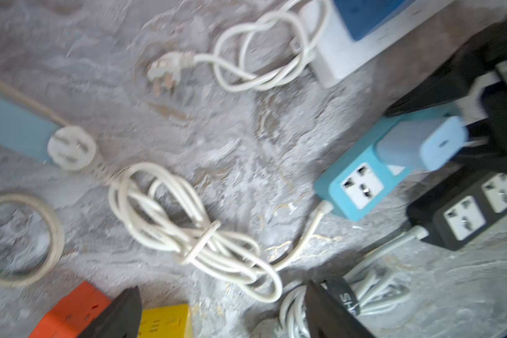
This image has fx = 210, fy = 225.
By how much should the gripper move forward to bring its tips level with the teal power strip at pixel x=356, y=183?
12.2 cm
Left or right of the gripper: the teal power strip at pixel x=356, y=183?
Right
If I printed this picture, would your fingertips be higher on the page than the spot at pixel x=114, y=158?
No
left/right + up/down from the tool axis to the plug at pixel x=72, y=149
12.4 cm left, 2.9 cm up
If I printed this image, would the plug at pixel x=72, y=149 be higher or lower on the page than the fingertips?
Higher
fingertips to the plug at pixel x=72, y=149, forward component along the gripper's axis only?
10.1 cm
